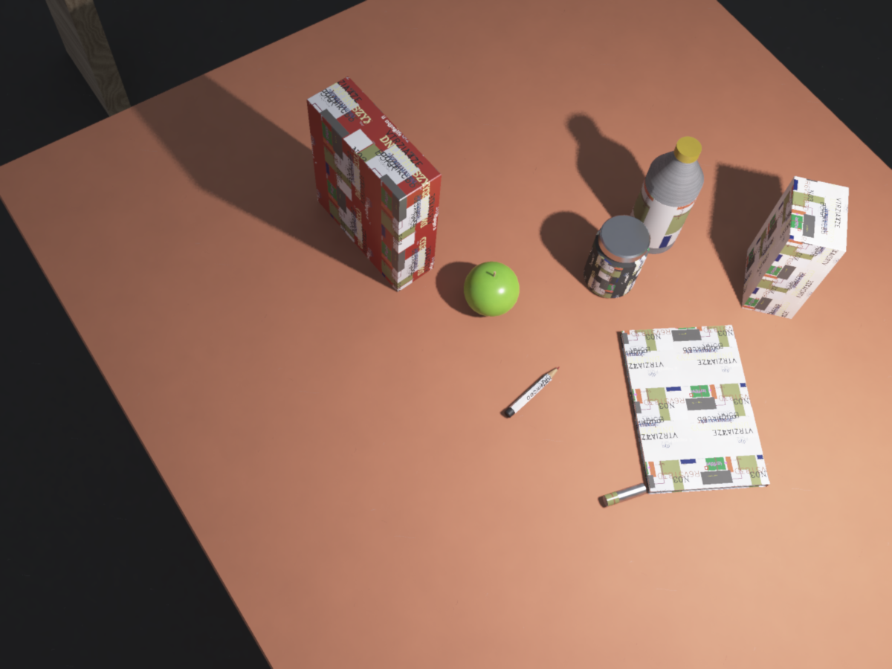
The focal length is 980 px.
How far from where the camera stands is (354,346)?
1.226 meters

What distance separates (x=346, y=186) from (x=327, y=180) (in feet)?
0.182

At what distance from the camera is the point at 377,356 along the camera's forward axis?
48.10 inches

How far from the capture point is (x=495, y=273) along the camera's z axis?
120.1cm

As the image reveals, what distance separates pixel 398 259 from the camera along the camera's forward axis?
3.902ft

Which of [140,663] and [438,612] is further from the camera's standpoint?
[140,663]

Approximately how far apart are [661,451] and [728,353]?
16.6 cm

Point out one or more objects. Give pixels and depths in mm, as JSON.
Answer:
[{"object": "jar", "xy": [617, 256], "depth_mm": 1186}, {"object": "box", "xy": [796, 247], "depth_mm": 1139}]

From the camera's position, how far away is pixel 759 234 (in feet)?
4.186

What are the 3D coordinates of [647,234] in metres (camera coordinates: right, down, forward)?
(0.247, -0.123, 1.199)

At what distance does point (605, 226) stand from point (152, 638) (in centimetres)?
111.9

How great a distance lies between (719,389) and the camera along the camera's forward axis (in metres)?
1.214

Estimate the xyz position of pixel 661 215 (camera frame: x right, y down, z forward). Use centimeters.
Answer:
(27.1, -15.0, 123.1)

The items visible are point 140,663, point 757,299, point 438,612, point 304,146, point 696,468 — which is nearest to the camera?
point 438,612

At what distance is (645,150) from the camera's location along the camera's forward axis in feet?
4.554

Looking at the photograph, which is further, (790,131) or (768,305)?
(790,131)

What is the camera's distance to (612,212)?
1.338 metres

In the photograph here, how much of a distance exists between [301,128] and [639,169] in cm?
47.9
